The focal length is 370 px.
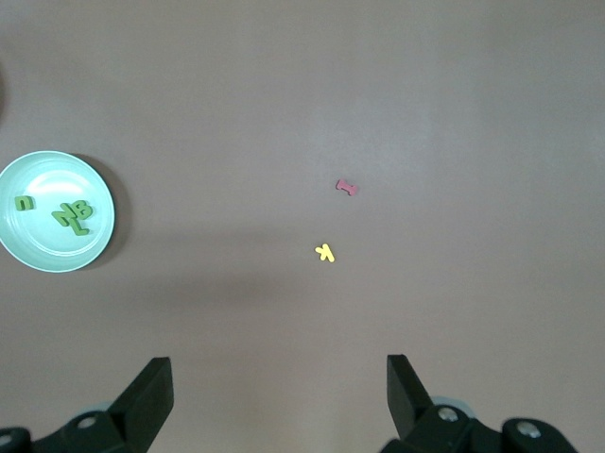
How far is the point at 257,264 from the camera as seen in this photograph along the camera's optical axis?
59.3cm

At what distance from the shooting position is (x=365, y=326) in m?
0.610

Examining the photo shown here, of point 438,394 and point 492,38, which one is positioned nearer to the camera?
point 492,38

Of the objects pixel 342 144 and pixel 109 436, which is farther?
pixel 342 144

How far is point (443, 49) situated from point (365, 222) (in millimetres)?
286

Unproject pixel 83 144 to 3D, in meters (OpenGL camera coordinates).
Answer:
(-0.344, 0.129, -0.563)

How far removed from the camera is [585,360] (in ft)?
2.040

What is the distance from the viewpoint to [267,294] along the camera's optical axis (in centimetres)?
60.1

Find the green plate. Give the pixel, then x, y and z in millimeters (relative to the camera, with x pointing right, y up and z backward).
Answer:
[46, 254], at (-410, -42, -576)

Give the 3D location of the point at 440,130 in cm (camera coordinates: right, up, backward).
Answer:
(20.9, 15.1, -56.5)

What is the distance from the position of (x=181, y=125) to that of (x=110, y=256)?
0.793ft

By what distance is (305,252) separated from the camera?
591 mm

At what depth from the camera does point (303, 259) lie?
23.33 inches

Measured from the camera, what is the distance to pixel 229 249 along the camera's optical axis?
23.17 inches

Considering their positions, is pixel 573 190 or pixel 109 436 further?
pixel 573 190

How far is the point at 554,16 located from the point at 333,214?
444 millimetres

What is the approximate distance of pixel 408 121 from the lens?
0.562m

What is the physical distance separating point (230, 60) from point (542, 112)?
48.6cm
